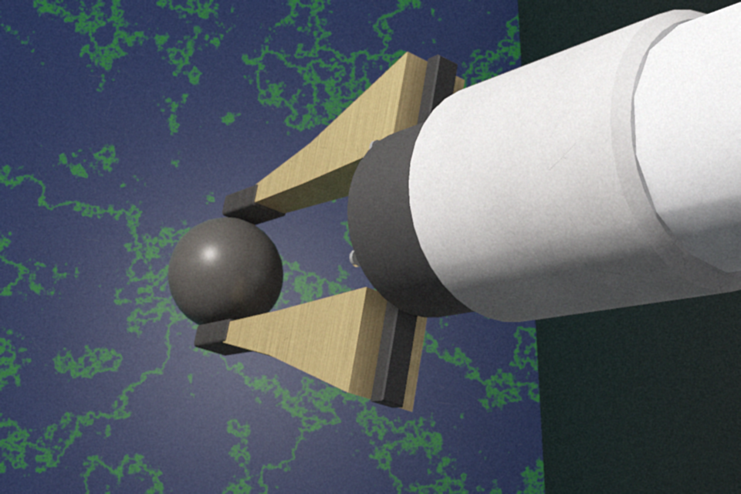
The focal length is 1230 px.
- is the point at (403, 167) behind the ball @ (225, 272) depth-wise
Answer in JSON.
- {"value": false}
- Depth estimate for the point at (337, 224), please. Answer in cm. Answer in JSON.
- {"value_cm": 157.3}
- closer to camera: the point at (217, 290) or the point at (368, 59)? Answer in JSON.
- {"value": "point at (217, 290)"}
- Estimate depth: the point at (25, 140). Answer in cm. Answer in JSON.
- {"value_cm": 159.8}
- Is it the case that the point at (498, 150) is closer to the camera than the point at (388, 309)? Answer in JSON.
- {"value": true}
